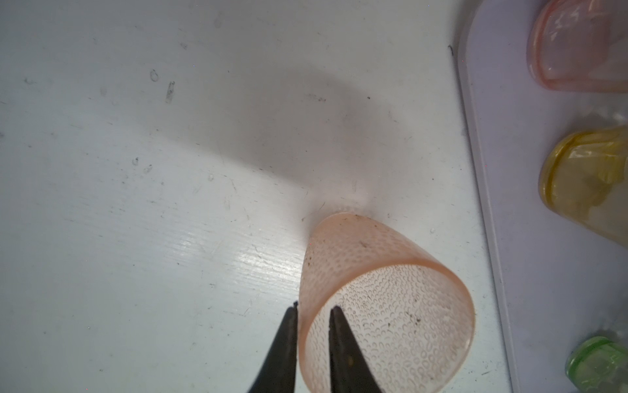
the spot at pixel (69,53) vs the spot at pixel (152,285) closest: the spot at pixel (69,53)
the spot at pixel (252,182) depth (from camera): 0.143 m
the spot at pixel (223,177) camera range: 0.141 m
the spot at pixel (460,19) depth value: 0.132 m
